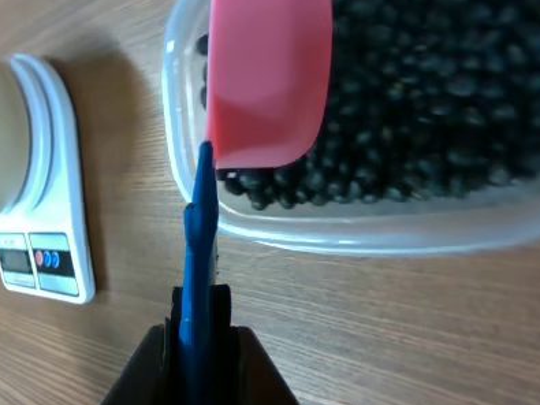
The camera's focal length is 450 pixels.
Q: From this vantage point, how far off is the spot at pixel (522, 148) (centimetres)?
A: Estimated at 16.3 cm.
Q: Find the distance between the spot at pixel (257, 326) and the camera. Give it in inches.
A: Maybe 10.8 in.
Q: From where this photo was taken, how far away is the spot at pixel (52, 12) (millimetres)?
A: Looks like 362 mm.
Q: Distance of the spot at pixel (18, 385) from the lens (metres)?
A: Approximately 0.465 m.
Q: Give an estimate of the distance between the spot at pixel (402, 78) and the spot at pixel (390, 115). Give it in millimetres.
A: Estimated: 16 mm.
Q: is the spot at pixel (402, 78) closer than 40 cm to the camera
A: Yep.
